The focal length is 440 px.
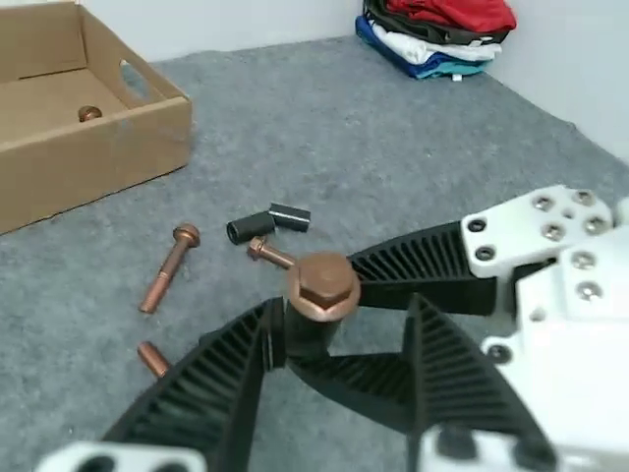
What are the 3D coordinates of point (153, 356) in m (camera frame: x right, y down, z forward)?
(-0.096, 0.072, 0.266)

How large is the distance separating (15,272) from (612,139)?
70.1 cm

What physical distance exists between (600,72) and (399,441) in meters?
0.57

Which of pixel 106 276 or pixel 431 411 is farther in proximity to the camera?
pixel 106 276

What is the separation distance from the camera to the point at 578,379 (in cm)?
9.7

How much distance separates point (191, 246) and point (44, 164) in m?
0.11

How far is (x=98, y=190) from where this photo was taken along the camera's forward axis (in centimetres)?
34.0

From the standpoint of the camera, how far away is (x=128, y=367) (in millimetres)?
266

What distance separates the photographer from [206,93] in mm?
484

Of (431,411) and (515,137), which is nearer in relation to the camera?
(431,411)

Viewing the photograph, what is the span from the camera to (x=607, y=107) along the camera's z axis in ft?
1.97

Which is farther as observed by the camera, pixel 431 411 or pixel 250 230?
pixel 250 230

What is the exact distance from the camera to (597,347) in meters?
0.10

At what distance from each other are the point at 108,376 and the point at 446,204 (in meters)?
0.33

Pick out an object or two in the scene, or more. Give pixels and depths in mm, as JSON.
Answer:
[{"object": "black sleeve", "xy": [307, 335], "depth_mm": 132}]

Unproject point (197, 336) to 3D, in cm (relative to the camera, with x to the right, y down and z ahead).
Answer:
(-7.6, 6.5, 28.9)

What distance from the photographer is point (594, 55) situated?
58.9cm

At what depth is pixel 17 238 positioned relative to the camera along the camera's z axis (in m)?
0.31
